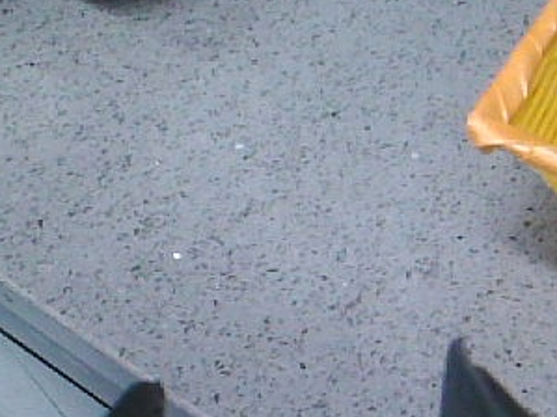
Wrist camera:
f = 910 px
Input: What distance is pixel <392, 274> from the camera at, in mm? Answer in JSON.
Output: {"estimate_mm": 371}
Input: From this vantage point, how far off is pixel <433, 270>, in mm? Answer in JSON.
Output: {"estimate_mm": 369}
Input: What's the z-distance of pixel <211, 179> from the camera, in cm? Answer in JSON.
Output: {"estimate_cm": 41.1}
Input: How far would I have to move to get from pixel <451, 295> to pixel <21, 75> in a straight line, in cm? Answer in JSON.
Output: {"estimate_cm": 24.4}
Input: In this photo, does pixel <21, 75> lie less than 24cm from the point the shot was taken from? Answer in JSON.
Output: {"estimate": false}
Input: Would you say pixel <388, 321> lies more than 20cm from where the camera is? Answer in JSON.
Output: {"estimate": true}
